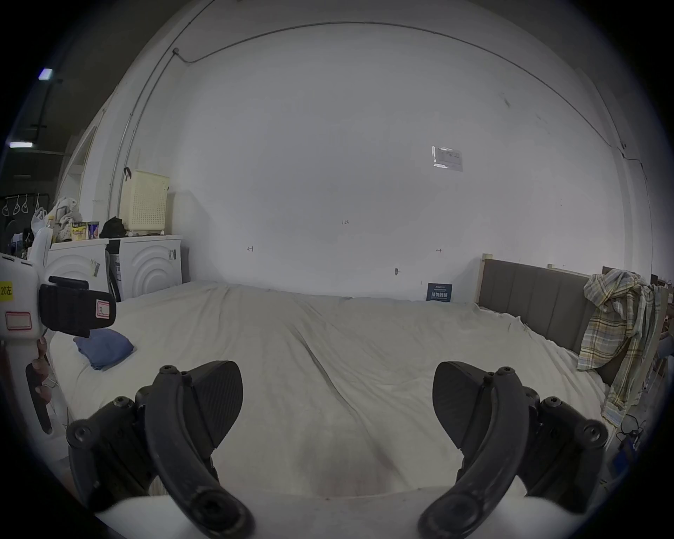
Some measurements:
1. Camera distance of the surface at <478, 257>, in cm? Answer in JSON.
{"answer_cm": 113.8}
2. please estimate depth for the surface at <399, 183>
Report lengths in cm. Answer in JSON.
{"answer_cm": 114.1}
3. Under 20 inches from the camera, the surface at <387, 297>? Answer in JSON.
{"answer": false}
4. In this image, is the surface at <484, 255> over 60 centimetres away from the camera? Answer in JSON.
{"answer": true}
